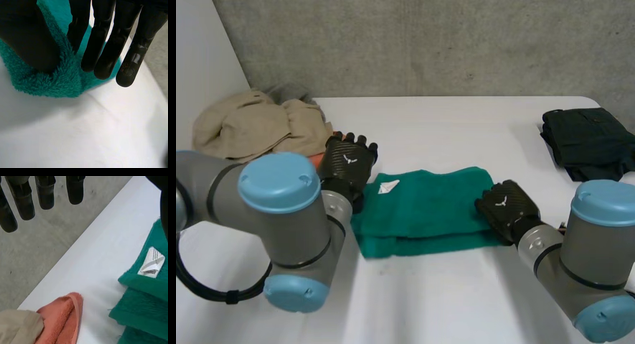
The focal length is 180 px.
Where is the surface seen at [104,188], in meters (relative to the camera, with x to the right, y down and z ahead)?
(0.078, -0.277, 0.722)

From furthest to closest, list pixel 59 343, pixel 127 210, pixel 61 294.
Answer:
pixel 127 210 > pixel 61 294 > pixel 59 343

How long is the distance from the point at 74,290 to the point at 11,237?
34.5 cm

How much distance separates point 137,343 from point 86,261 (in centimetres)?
28.5

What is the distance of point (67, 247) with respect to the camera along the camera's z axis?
0.69 meters

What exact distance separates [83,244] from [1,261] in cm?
27.9

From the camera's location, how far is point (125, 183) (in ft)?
2.48

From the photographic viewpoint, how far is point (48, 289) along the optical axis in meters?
0.52

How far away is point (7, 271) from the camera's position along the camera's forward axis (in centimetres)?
61.4

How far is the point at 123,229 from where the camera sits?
0.43 meters

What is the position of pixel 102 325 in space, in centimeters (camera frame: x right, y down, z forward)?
(2.6, 9.1, 25.0)

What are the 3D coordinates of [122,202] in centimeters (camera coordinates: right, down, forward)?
(12.3, -18.2, 59.4)

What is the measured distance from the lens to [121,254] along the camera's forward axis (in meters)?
0.35

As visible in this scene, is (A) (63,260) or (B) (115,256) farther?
(A) (63,260)

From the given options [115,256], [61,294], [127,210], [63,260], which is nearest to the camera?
[115,256]

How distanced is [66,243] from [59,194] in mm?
174

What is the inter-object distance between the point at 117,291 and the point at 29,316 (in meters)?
0.17

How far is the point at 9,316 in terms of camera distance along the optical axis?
324 millimetres

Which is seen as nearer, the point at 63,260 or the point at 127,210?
the point at 127,210

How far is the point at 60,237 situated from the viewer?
67.4 cm

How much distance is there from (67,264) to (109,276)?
0.834 feet

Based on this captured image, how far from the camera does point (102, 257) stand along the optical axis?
1.323ft
